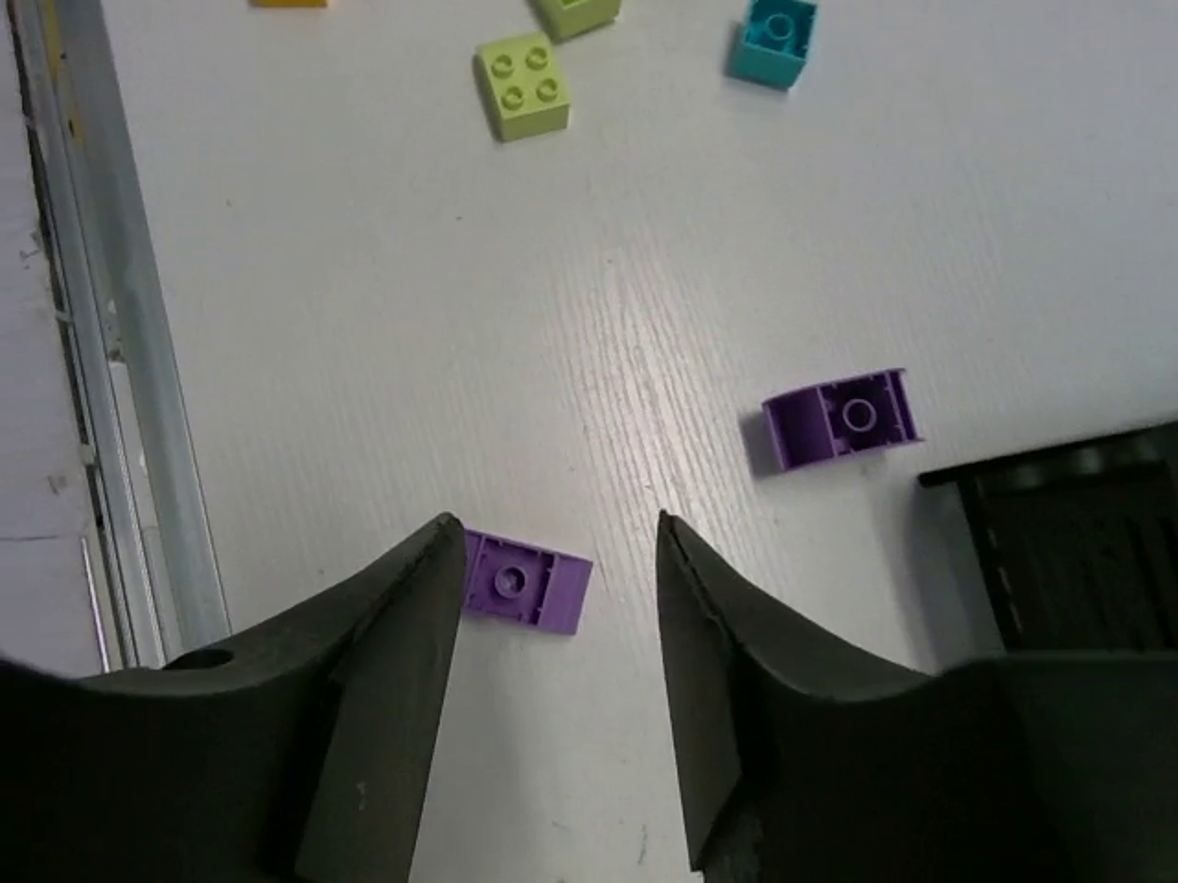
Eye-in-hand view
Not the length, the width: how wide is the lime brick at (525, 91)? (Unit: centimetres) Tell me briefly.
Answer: From the image, the width of the lime brick at (525, 91) is estimated at 3.6 cm.
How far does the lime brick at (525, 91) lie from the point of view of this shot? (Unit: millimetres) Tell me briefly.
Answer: The camera sees the lime brick at (525, 91) at a depth of 321 mm.
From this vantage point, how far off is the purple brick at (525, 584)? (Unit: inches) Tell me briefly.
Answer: The camera sees the purple brick at (525, 584) at a depth of 11.5 in.
